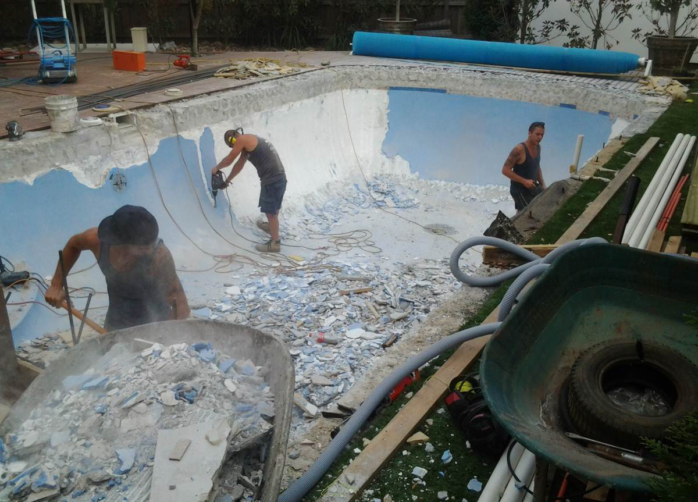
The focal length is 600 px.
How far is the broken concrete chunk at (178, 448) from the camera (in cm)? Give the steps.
Opposite edges: (186, 439), (174, 460)
Actual size ≈ 11.8 cm
Size in pixels = √((186 − 174)² + (460 − 439)²) = 24 px
Depth = focal length × actual size ÷ size in pixels = 600 × 11.8 ÷ 24 = 295.0 cm
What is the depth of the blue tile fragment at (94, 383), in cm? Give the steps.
Opposite edges: (84, 384), (108, 382)
Actual size ≈ 12.9 cm
Size in pixels = √((108 − 84)² + (384 − 382)²) = 24 px
Depth = focal length × actual size ÷ size in pixels = 600 × 12.9 ÷ 24 = 322.5 cm
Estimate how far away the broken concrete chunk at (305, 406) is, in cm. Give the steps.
Opposite edges: (293, 397), (318, 415)
Actual size ≈ 25.8 cm
Size in pixels = √((318 − 293)² + (415 − 397)²) = 31 px
Depth = focal length × actual size ÷ size in pixels = 600 × 25.8 ÷ 31 = 499.4 cm
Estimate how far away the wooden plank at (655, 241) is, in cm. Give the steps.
Opposite edges: (660, 230), (650, 251)
Actual size ≈ 21.0 cm
Size in pixels = √((660 − 650)² + (251 − 230)²) = 23 px
Depth = focal length × actual size ÷ size in pixels = 600 × 21.0 ÷ 23 = 547.8 cm
